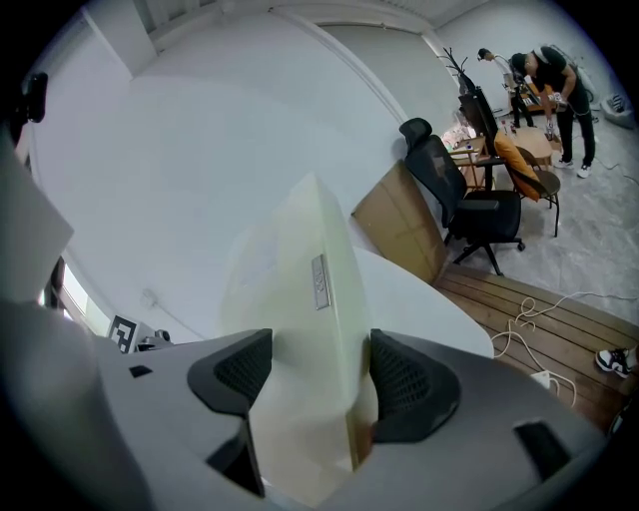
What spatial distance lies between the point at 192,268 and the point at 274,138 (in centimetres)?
72.0

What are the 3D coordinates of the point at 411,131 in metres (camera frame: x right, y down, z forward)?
(0.571, -0.781, 0.704)

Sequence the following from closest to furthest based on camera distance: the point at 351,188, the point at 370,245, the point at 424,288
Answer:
the point at 424,288
the point at 351,188
the point at 370,245

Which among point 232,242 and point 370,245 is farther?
point 370,245

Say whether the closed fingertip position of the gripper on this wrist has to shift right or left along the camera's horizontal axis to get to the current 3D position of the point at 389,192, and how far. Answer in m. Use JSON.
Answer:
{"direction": "right", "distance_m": 0.433}

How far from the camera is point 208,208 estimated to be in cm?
55.2

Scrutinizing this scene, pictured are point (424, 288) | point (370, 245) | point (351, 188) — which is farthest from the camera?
point (370, 245)

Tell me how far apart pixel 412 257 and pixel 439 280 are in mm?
351

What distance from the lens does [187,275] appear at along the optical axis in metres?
0.56

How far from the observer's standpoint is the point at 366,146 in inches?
30.21

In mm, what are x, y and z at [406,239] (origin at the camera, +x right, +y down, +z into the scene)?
(582, -108, 941)

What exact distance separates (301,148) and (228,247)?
1.917 feet

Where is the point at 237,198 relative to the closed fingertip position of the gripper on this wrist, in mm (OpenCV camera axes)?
(-363, -303, 484)

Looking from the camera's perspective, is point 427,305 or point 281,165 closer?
point 427,305

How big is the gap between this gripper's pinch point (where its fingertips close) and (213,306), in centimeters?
76.7

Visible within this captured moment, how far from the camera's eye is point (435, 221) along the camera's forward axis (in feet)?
3.42

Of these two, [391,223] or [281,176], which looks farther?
[391,223]

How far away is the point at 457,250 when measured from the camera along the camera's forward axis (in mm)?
1061

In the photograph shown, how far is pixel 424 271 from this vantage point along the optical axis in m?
1.06

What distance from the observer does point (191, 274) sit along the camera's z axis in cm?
57.0

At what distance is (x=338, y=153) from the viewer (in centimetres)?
71.8

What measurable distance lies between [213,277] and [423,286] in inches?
30.66

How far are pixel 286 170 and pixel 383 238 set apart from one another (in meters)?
0.66

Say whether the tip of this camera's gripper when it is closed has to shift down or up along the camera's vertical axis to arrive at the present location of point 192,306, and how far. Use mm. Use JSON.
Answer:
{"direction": "down", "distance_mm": 205}

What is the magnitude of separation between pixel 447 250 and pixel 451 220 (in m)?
0.38

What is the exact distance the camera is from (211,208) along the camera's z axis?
557 mm

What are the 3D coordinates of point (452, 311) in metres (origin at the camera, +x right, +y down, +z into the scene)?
(0.178, 0.077, 0.158)
